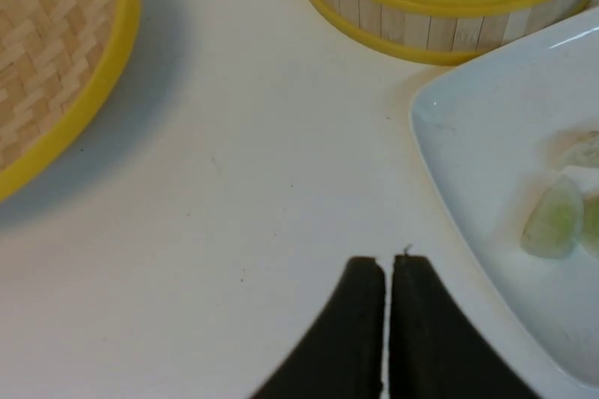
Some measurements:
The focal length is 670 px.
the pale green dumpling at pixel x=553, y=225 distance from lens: 429 mm
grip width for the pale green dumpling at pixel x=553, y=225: 32 mm
